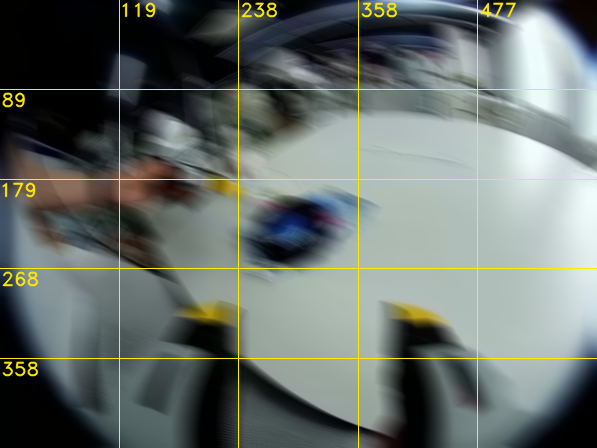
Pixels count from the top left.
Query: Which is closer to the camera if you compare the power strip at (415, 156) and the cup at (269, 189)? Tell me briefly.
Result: It's the cup.
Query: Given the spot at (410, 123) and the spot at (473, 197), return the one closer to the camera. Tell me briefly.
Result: The spot at (473, 197) is in front.
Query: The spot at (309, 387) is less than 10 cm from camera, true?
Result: no
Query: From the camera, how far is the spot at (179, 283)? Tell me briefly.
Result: 30.7 cm or so.
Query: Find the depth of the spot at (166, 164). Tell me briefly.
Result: About 24.7 cm.
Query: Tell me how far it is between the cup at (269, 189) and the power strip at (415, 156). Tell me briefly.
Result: I'd say 40.0 cm.
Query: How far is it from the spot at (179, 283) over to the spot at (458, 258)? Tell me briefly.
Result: My estimate is 47.5 cm.
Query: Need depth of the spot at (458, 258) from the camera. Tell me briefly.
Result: 21.5 cm from the camera.
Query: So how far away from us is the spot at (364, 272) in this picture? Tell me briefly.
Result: 24.9 cm, roughly.
